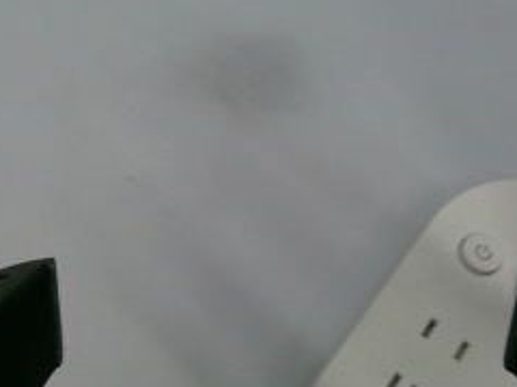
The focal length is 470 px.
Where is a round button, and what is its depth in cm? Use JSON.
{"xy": [481, 248], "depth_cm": 17.3}
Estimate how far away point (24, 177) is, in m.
0.224
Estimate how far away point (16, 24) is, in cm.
26.2
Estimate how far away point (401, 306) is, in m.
0.167
